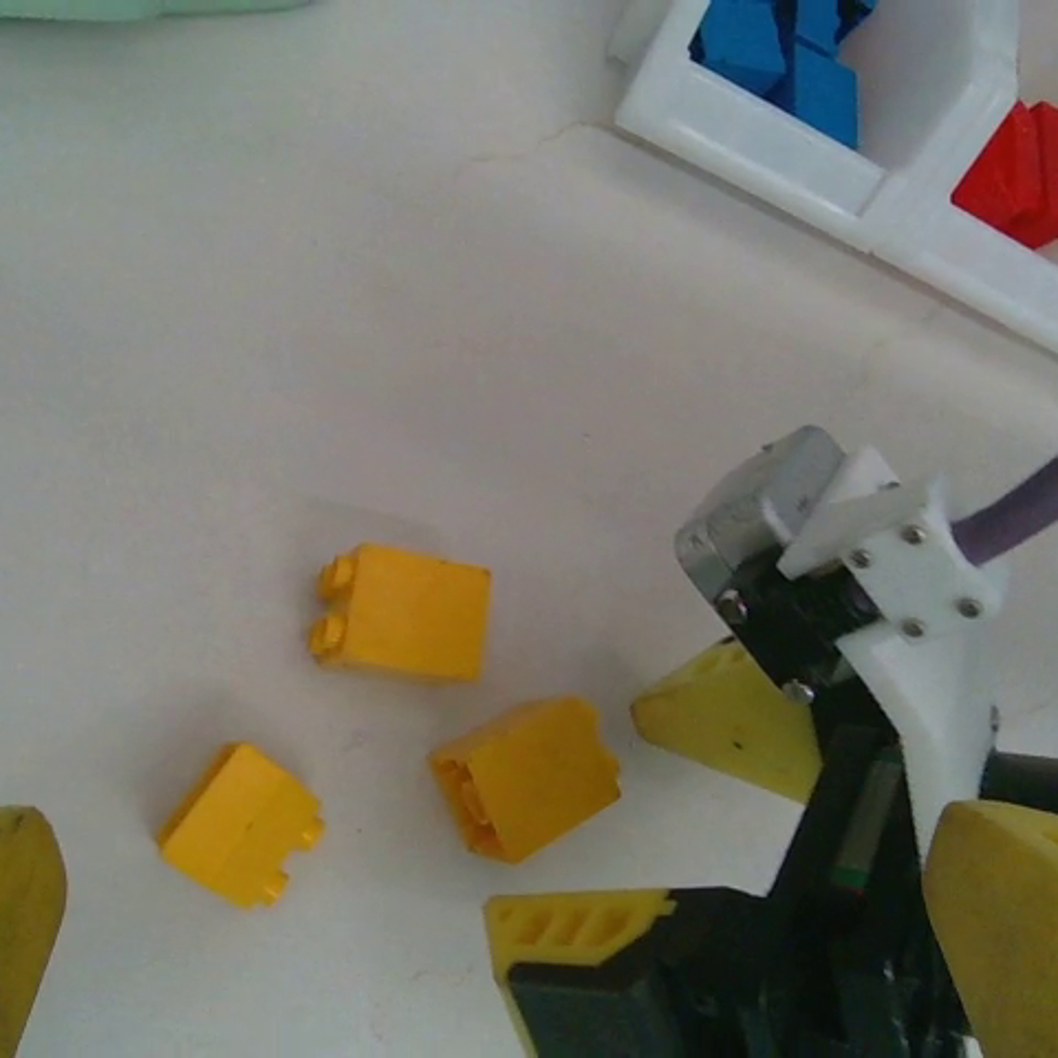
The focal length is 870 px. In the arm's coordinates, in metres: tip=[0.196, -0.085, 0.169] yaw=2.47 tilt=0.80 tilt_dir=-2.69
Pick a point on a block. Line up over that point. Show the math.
Block: at (532, 772)
Going straight down, the gripper lands at: (272, 800)
Gap right in the picture ≈ 0.069 m
Gap up in the picture ≈ 0.006 m
Picture right, in the arm's axes = (cos(yaw), sin(yaw)) = (cos(2.47), sin(2.47)) = (-0.783, 0.622)
Picture up, in the arm's axes = (-sin(yaw), cos(yaw)) = (-0.622, -0.783)
Move = gap right * picture right + gap up * picture up = 0.069 * (-0.783, 0.622) + 0.006 * (-0.622, -0.783) = (-0.058, 0.038) m
Target = tip + move = (0.196, -0.085) + (-0.058, 0.038) = (0.138, -0.047) m
Distance to move = sqrt((-0.058)^2 + 0.038^2) = 0.069 m
Already lined up (within 0.02 m)? 0.069 >= 0.02, so no
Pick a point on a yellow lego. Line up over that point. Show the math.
Yellow lego: at (404, 616)
Going straight down, the gripper lands at: (272, 800)
Gap right in the picture ≈ 0.033 m
Gap up in the picture ≈ 0.047 m
Picture right, in the arm's axes = (cos(yaw), sin(yaw)) = (cos(2.47), sin(2.47)) = (-0.783, 0.622)
Picture up, in the arm's axes = (-sin(yaw), cos(yaw)) = (-0.622, -0.783)
Move = gap right * picture right + gap up * picture up = 0.033 * (-0.783, 0.622) + 0.047 * (-0.622, -0.783) = (-0.055, -0.016) m
Target = tip + move = (0.196, -0.085) + (-0.055, -0.016) = (0.141, -0.101) m
Distance to move = sqrt((-0.055)^2 + (-0.016)^2) = 0.057 m
Already lined up (within 0.02 m)? 0.057 >= 0.02, so no
